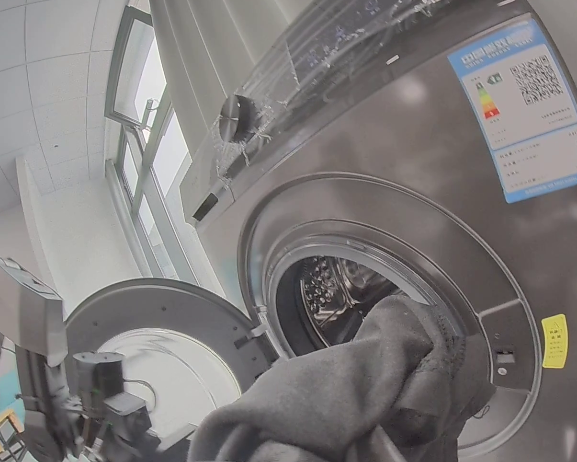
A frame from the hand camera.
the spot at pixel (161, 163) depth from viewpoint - 2.44 metres.
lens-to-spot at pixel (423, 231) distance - 0.19 metres.
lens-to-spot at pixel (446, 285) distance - 0.19 metres.
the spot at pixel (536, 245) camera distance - 0.12 metres.
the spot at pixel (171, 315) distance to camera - 0.40 metres.
